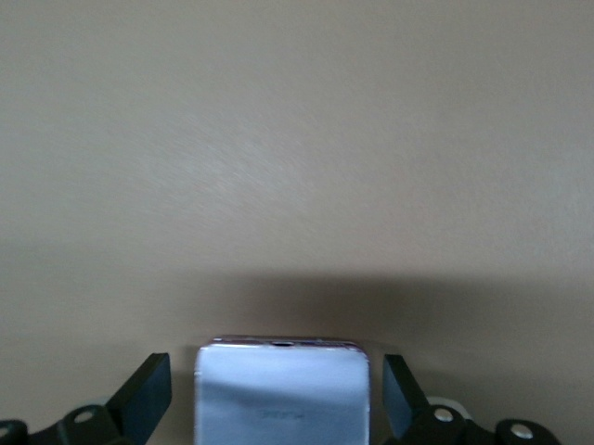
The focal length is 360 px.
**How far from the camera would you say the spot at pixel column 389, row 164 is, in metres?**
0.169 metres

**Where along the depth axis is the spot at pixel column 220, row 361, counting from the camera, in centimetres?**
14.4 centimetres

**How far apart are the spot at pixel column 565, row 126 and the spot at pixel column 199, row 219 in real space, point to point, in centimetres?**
17.7 centimetres

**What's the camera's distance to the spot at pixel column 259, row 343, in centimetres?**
15.3 centimetres

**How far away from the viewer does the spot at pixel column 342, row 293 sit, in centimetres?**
16.8 centimetres

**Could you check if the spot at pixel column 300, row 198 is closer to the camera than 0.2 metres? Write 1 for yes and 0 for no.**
1

